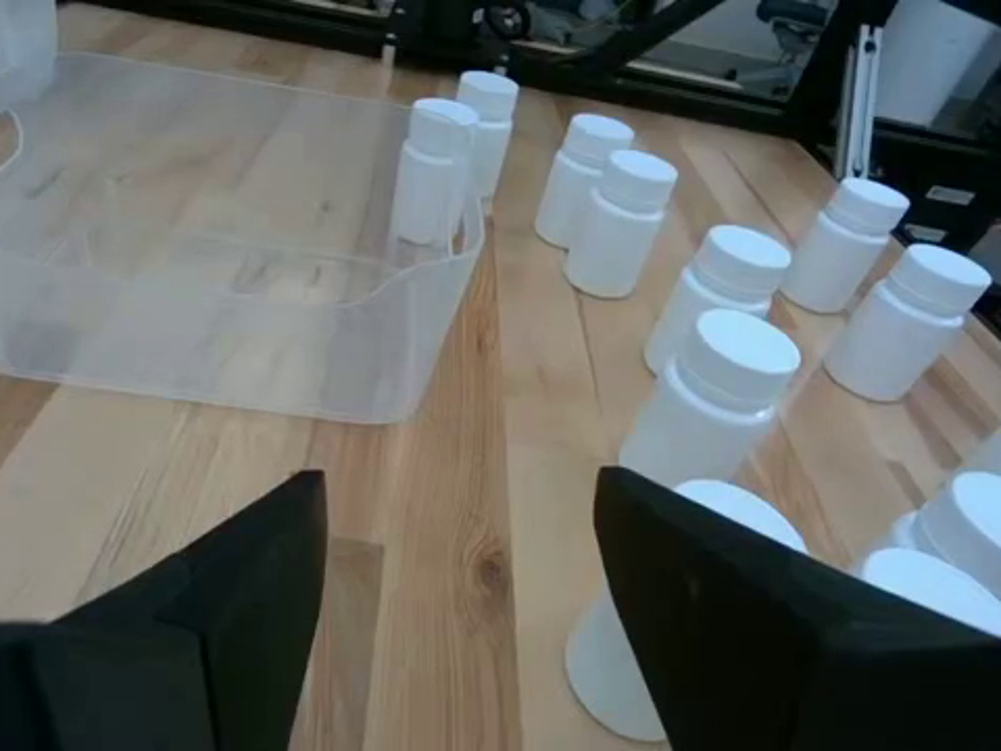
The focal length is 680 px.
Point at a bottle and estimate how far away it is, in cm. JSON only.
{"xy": [906, 324], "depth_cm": 31.2}
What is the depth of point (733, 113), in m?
0.670
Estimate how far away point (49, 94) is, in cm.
29.8
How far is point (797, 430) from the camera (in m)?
0.309
